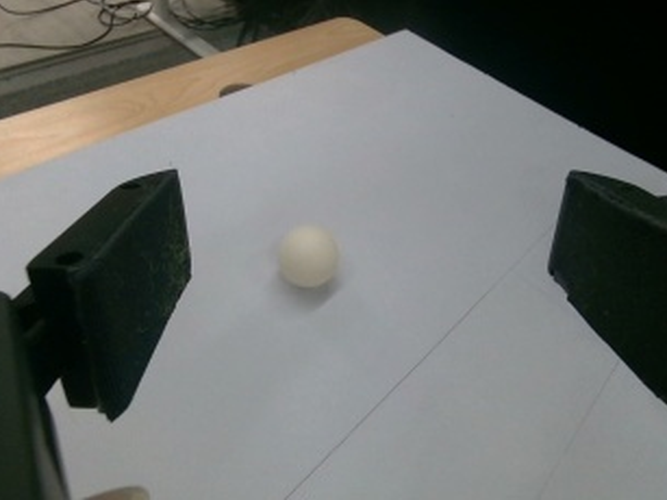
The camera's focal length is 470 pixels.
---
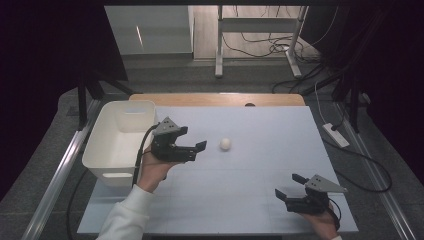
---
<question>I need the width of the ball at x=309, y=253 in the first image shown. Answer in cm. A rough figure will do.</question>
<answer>around 4 cm</answer>
